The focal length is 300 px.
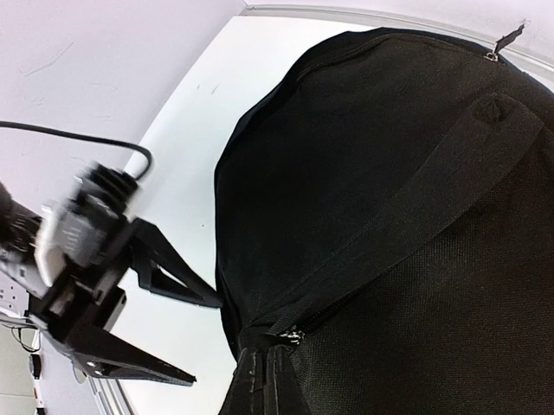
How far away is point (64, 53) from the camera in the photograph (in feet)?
1.417

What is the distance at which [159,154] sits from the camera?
547 mm

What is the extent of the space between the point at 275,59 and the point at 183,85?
0.812 feet

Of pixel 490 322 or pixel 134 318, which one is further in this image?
pixel 134 318

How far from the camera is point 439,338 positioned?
145 mm

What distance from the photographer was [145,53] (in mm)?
544

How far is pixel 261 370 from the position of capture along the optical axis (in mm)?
79

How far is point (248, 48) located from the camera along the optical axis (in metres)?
0.503

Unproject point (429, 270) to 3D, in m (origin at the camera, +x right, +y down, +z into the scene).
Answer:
(0.098, 0.038, 0.164)

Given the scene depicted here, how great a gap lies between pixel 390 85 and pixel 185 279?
227mm

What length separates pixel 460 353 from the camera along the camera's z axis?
134 mm

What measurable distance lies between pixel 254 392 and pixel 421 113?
22.0 cm

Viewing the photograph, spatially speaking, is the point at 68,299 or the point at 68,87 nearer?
the point at 68,299

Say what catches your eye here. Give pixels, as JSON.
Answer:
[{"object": "zipper slider", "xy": [290, 333]}]

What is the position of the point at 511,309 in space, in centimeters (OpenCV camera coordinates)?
(14.0, 5.9, 12.7)

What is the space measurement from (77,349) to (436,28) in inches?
19.31

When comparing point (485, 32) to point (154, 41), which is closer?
point (485, 32)

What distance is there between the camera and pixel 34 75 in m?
0.414
